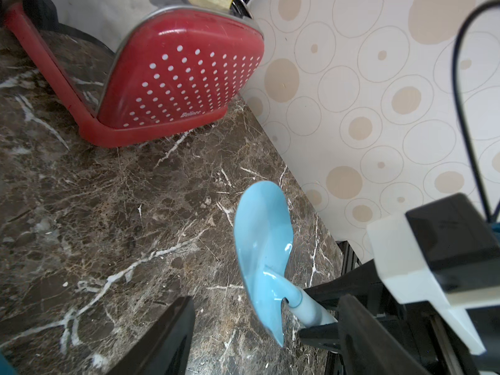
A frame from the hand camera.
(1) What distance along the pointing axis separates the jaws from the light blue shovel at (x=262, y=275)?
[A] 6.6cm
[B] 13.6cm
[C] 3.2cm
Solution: C
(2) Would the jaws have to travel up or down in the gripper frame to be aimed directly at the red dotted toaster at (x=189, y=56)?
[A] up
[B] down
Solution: A
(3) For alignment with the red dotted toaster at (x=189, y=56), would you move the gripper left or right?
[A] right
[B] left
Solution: B
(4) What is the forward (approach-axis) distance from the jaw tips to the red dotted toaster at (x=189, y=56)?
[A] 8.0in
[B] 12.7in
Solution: A
